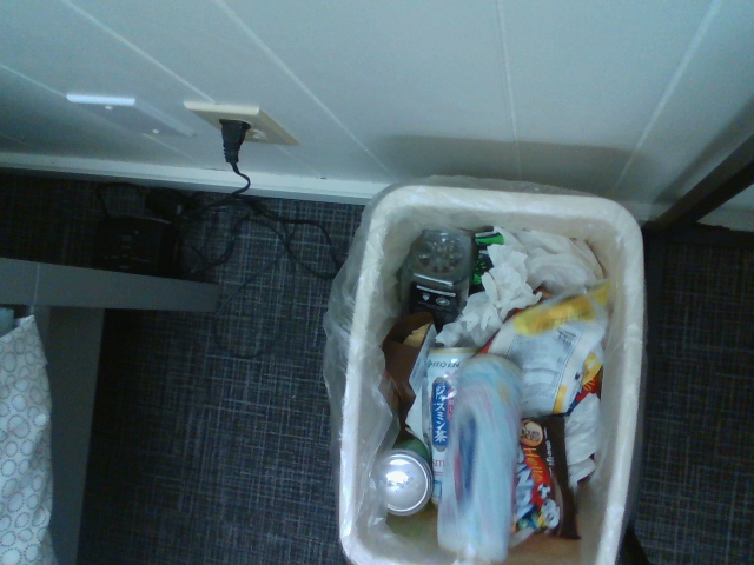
Check whether the width of the can is under 0.11 m. Format: JSON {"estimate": true}
From where the camera stands, is the off-white bin or the wall outlet closer? Format: JSON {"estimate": "off-white bin"}
